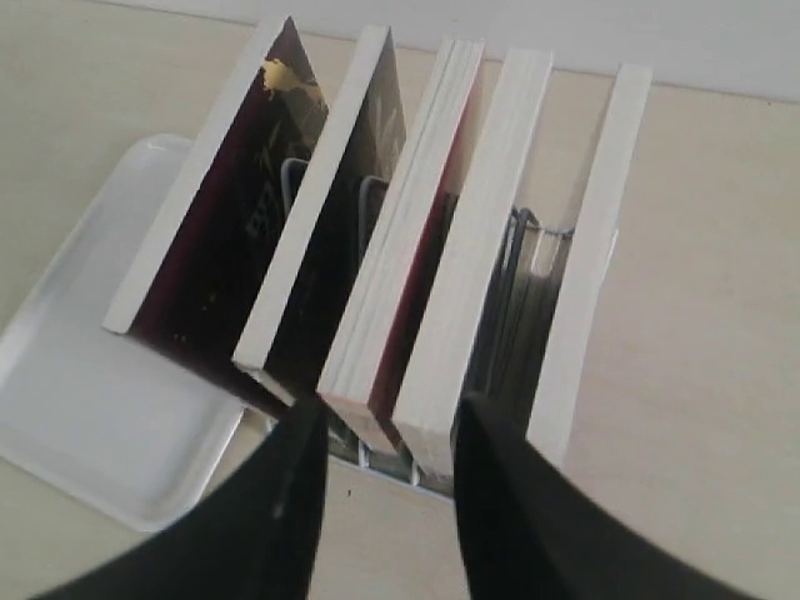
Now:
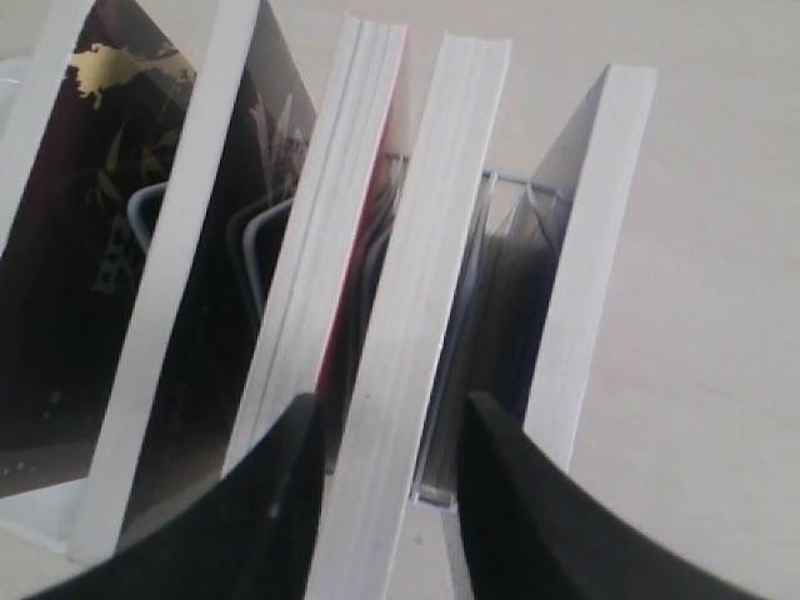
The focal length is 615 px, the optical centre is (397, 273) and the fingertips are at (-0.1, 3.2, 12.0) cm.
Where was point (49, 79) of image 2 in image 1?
[248, 72]
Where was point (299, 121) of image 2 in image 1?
[398, 132]
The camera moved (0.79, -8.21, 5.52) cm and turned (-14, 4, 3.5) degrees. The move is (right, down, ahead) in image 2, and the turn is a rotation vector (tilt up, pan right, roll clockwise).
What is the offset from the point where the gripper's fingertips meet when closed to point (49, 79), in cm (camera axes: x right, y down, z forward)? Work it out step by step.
Same point in image 1: (248, 72)
Lens distortion: small
With the camera's turn undone = (248, 72) rotated by (14, -4, -3.5) degrees = (161, -107)
Parallax in y = -107 - 79 = -186 px
Pixels from centre = -107 - 273 = -380 px
Depth = (focal length · move down - pixels from centre · move ahead) / parallax = (615 · (-8.21) - (-380) · 5.52) / (-186) = (-5049.15 - (-2097.6)) / (-186) = -2951.55 / (-186) = 15.9 cm
Right of the camera = (x - centre x) · depth / focal length = (49 - 397) · 15.9 / 615 = -9.0 cm
Down from the camera = (y - centre y) · depth / focal length = (79 - 273) · 15.9 / 615 = -5.0 cm
From the fingertips = (right, down, depth) - fingertips = (-9.0, -5.0, 15.9) - (-0.1, 3.2, 12.0) = (-8.9, -8.2, 3.9) cm
Between the fingers? no
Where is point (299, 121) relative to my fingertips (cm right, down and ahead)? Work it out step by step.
Same point in image 1: (398, 132)
Lens distortion: small
With the camera's turn undone = (398, 132) rotated by (14, -4, -3.5) degrees = (339, -38)
Parallax in y = -38 - 121 = -159 px
Pixels from centre = -38 - 273 = -311 px
Depth = (focal length · move down - pixels from centre · move ahead) / parallax = (615 · (-8.21) - (-311) · 5.52) / (-159) = (-5049.15 - (-1716.72)) / (-159) = -3332.43 / (-159) = 21.0 cm
Right of the camera = (x - centre x) · depth / focal length = (299 - 397) · 21.0 / 615 = -3.3 cm
Down from the camera = (y - centre y) · depth / focal length = (121 - 273) · 21.0 / 615 = -5.2 cm
From the fingertips = (right, down, depth) - fingertips = (-3.3, -5.2, 21.0) - (-0.1, 3.2, 12.0) = (-3.2, -8.4, 9.0) cm
Between the fingers? no
